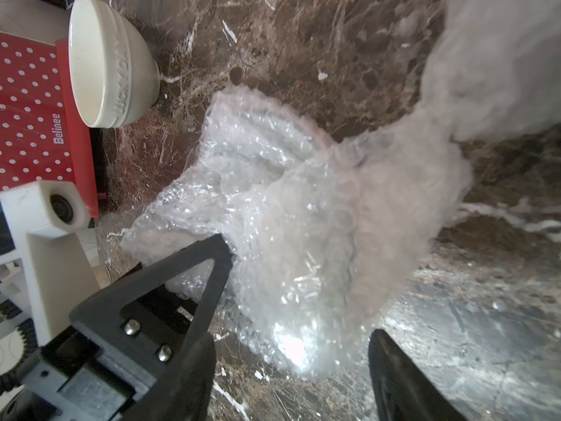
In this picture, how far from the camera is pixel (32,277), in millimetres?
130 mm
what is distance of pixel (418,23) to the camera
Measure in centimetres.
11.6 cm
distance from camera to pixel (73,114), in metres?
0.397 m
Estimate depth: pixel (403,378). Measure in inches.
2.7 in
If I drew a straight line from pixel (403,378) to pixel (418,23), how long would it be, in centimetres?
14.7 cm
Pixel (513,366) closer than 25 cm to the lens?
yes
